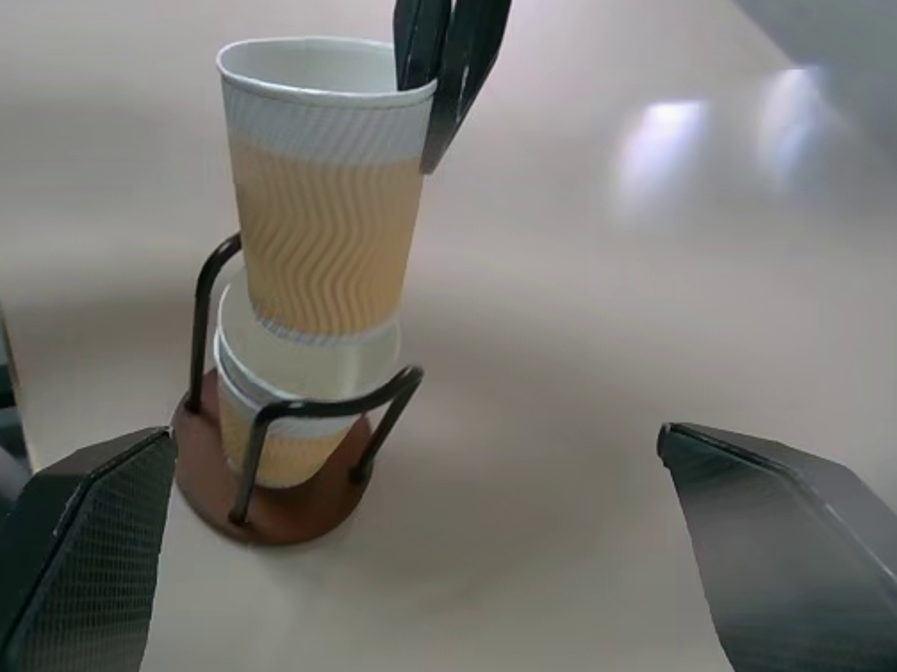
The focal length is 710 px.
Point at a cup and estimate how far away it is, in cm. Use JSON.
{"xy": [323, 132], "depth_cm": 18.5}
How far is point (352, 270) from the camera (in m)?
0.22
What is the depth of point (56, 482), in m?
0.07
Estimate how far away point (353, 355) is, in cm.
25.2
